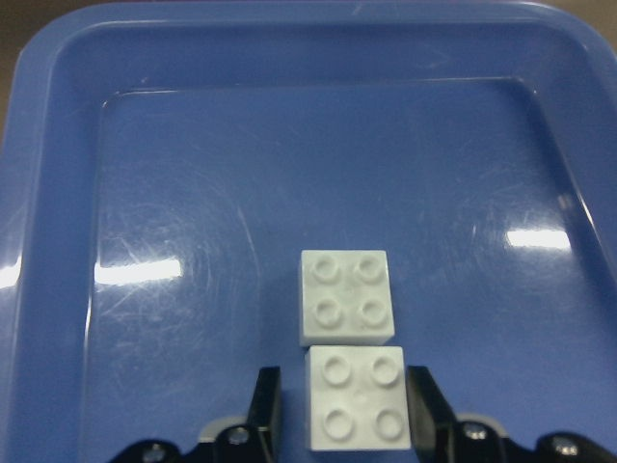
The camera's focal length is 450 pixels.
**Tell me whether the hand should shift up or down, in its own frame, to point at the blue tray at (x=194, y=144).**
up

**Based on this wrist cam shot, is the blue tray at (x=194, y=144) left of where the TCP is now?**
yes

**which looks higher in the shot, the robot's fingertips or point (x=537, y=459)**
the robot's fingertips

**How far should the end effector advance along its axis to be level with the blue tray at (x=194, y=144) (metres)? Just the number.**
0.052

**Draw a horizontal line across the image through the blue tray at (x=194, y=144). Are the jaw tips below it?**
yes

